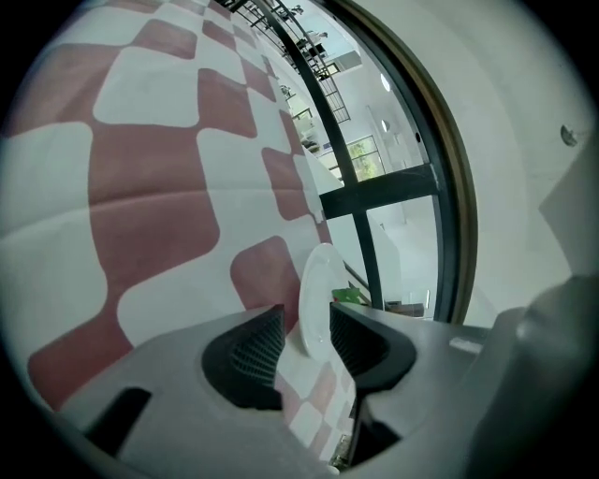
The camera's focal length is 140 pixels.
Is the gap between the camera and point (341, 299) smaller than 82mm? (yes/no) No
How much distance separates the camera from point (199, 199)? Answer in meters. 0.074
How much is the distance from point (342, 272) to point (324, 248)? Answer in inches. 2.8
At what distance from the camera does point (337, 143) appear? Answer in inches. 11.2
